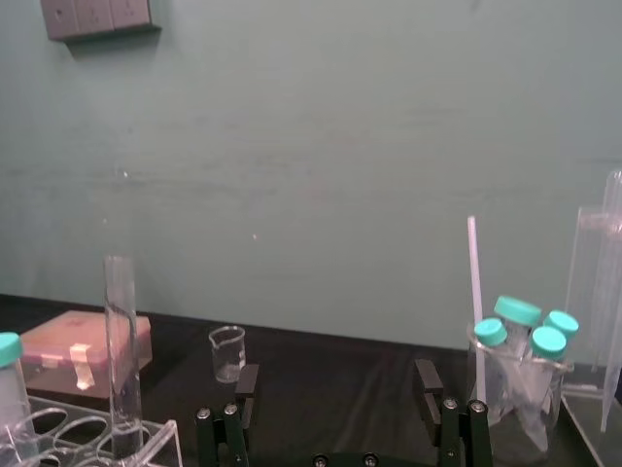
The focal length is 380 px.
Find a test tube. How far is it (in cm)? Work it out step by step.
Position in the image: (126, 415)
Endpoints: (109, 358), (137, 356)
Apparent size = √((137 - 109)² + (358 - 356)²) = 28 px
Real size ≈ 1.9 cm
Depth = focal length × real size / apparent size = 380 × 1.9 / 28 = 25.8 cm
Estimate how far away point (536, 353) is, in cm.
27.0
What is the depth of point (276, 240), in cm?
81.9
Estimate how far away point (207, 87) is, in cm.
77.9
